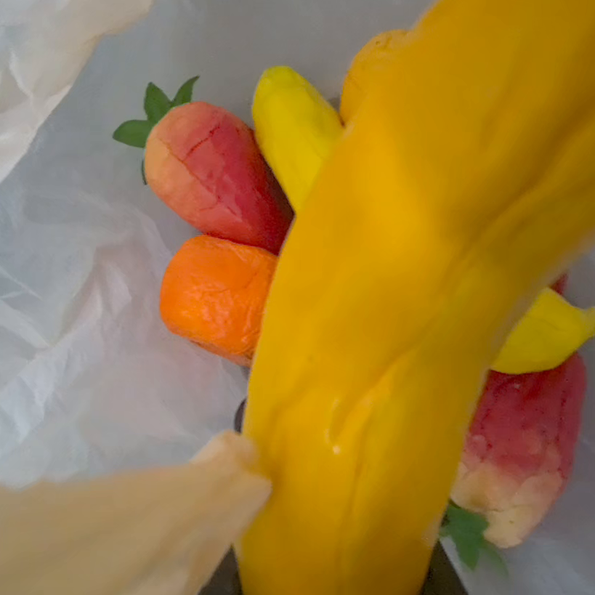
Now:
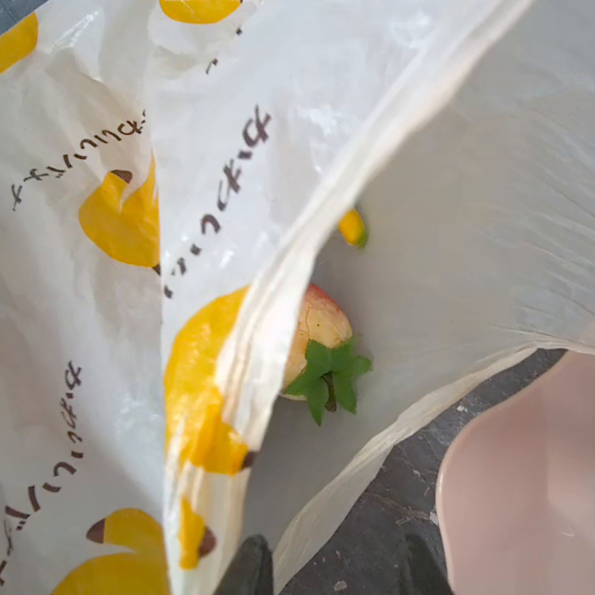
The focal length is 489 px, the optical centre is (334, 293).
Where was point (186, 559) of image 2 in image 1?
moved
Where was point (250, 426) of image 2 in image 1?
moved
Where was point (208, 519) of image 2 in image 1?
moved
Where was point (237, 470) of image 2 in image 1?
moved
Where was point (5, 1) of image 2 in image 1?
out of view
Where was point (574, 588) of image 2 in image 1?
out of view
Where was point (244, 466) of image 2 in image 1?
moved
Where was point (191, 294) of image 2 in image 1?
moved
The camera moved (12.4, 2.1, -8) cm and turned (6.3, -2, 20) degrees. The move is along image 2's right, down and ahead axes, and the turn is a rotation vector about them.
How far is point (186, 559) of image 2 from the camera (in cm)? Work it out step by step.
Same point in image 1: it moved, so can't triangulate
Depth ≈ 9.4 cm
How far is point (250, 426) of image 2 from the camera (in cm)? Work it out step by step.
Same point in image 1: it moved, so can't triangulate
Depth ≈ 9.8 cm
